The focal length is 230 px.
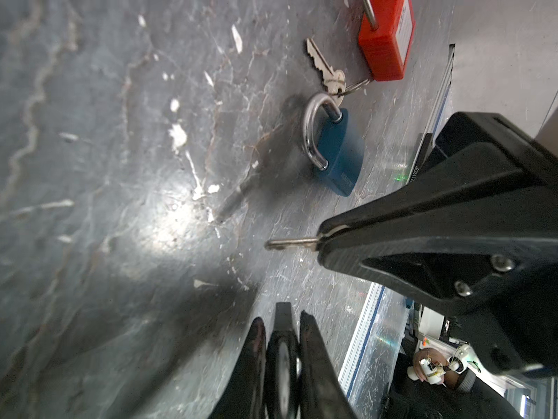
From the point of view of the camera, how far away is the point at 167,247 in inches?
2.91

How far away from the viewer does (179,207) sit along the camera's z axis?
7.4cm

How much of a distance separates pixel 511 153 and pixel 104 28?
0.14 meters

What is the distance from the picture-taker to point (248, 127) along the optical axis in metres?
0.09

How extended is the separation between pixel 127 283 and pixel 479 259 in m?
0.13

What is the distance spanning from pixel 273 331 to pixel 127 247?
5.4 centimetres

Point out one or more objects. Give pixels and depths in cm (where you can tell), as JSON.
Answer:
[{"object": "blue padlock", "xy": [340, 155], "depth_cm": 12.3}, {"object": "red padlock", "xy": [385, 39], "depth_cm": 13.3}, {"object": "silver key", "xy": [287, 243]}]

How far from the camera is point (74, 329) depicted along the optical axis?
0.06 m

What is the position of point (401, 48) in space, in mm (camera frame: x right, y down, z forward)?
(81, -99, 147)

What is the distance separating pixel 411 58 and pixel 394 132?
3.03 inches

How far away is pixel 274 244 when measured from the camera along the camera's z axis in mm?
110

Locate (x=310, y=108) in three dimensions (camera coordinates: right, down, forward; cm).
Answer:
(1.4, -4.2, 10.3)

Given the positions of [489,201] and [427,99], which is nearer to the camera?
[489,201]

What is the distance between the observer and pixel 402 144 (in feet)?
0.92

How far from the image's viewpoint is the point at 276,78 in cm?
9.4

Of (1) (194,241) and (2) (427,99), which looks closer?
(1) (194,241)

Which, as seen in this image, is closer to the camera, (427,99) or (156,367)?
(156,367)

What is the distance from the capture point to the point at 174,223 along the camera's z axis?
7.4 centimetres
